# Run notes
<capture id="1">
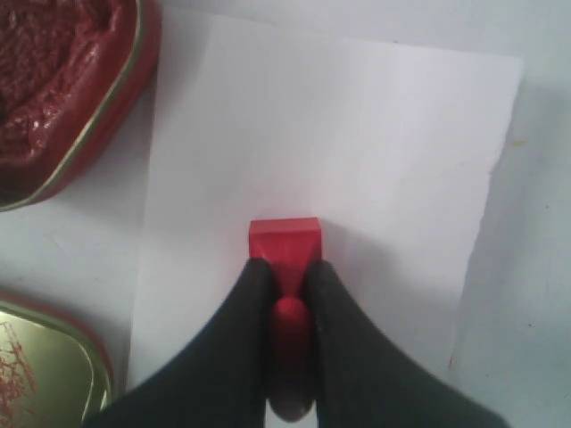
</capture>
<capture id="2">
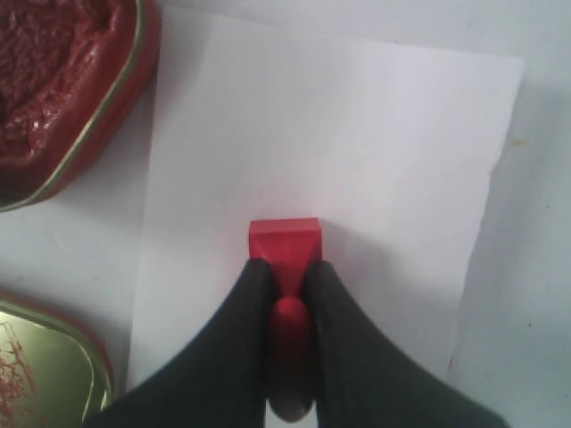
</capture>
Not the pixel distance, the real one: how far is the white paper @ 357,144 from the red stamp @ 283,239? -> ~1.4 in
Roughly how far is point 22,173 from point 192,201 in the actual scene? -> Looks like 1.7 in.
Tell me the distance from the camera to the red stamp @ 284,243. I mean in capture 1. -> I'd estimate 4.7 in.
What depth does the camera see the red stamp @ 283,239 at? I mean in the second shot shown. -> The red stamp @ 283,239 sits about 4.7 in away.
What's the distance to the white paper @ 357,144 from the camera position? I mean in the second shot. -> It's 5.0 in away.
